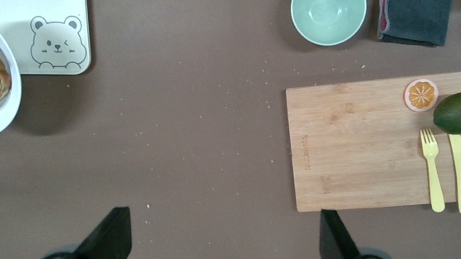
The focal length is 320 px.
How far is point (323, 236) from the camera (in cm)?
14.2
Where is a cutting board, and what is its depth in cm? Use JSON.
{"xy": [355, 144], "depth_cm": 58.3}
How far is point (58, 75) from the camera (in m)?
0.630
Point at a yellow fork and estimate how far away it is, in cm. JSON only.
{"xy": [429, 144], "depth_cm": 55.9}
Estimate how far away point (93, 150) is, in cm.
64.9
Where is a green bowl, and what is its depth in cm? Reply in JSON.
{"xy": [327, 7], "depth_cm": 55.1}
